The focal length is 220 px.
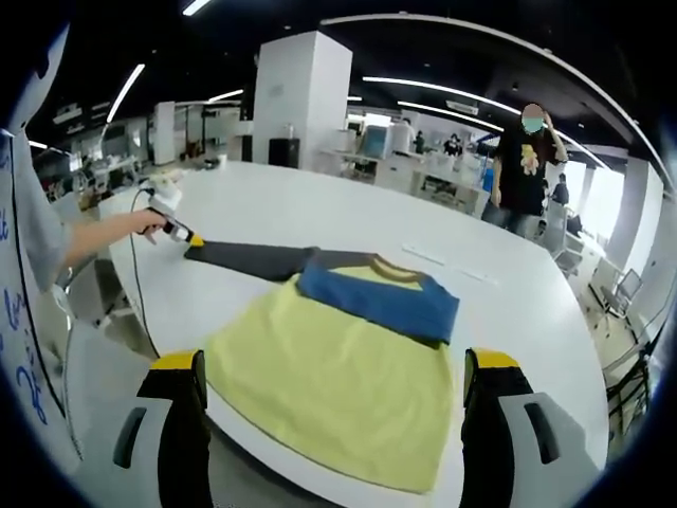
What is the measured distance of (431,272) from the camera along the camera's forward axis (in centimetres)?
51.8

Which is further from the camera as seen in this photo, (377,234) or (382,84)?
(382,84)

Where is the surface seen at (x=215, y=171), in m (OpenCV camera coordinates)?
(-0.795, -0.554, 1.266)

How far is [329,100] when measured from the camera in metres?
2.678

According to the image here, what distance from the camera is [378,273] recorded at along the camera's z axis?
1.607 ft

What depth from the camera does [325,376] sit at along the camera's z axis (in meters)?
0.272

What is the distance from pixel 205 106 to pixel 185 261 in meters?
7.197

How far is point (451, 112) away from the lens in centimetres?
499.0

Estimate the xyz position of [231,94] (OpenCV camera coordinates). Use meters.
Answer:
(-2.953, -4.578, 4.663)

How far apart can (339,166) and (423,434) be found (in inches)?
148.18

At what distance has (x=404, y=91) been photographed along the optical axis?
4750 millimetres

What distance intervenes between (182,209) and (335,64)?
123.66 inches

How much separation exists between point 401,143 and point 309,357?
3442mm

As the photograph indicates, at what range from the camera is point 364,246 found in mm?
595

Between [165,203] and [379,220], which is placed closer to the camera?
[165,203]

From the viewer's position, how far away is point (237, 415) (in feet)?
0.670

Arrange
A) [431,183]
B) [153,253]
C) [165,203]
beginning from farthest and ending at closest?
1. [431,183]
2. [153,253]
3. [165,203]

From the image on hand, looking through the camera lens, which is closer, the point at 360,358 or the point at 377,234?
the point at 360,358

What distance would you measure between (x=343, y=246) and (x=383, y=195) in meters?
0.571

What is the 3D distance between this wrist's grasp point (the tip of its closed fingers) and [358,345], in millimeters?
213

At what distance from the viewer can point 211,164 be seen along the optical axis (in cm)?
133.5

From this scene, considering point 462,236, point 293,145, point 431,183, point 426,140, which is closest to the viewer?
point 462,236

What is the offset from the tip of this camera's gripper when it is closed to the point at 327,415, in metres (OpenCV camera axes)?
(-0.020, 0.139, 0.094)

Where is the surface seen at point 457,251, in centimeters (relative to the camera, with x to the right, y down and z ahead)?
(38.6, -1.2, 63.1)

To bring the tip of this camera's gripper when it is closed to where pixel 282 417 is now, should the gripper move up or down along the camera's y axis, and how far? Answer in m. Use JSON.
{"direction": "down", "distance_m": 0.139}

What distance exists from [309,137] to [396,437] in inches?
122.90

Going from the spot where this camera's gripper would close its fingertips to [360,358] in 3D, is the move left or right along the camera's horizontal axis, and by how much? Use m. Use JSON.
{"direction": "right", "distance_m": 0.026}
